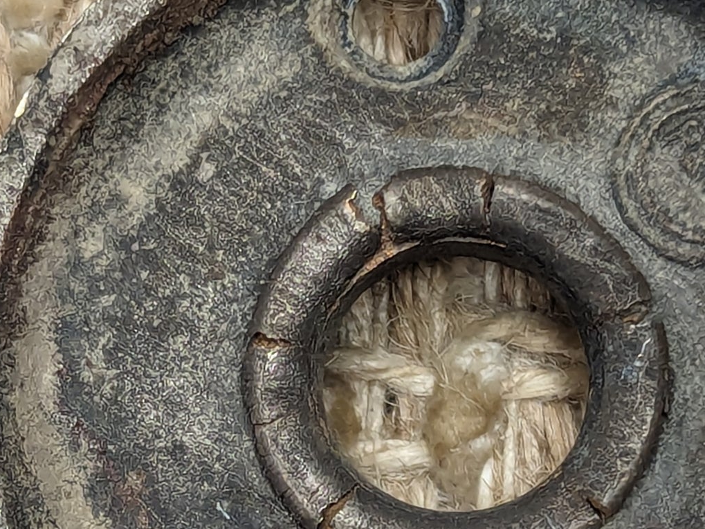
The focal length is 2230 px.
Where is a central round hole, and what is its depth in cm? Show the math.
Location: (456, 384)
Edges: (324, 406), (584, 363)
Span in pixels = sqrt((584 - 324)^2 + (406 - 363)^2) = 264 px
Physical span: about 1.6 cm
Distance from the camera = focal length * physical span / span in pixels = 2230 * 1.6 / 264 = 13.5 cm
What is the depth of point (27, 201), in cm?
11.7
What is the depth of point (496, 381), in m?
0.131
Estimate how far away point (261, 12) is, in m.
0.121
